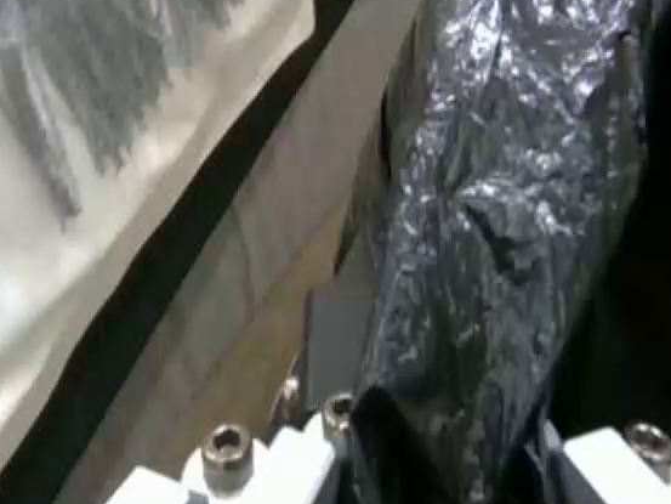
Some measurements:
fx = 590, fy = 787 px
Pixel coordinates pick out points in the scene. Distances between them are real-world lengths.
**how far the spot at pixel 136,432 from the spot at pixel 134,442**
0.008 m.

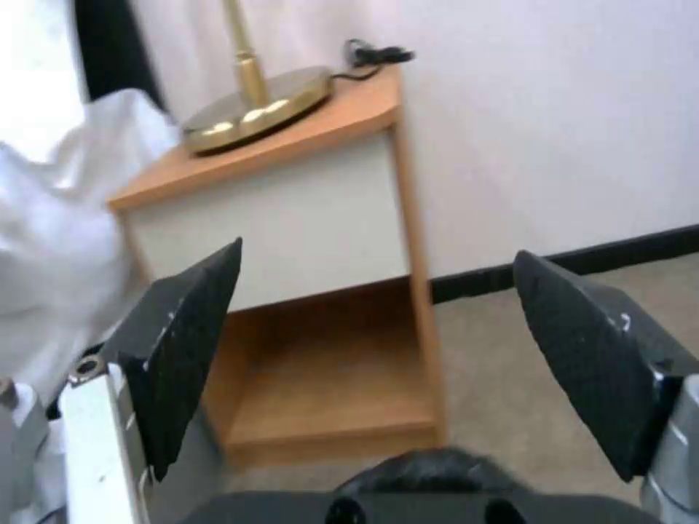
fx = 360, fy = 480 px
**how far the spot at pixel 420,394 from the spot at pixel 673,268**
0.591 m.

